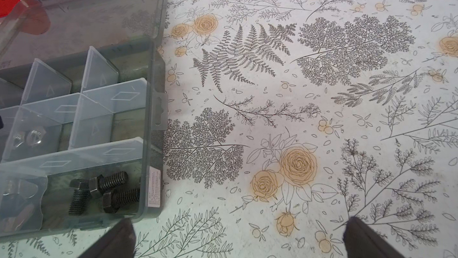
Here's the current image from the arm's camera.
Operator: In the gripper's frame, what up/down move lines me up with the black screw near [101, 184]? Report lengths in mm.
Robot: down: 85
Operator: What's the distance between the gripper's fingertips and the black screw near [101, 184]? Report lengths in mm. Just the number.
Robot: 202
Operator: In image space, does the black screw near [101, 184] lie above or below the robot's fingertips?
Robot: above
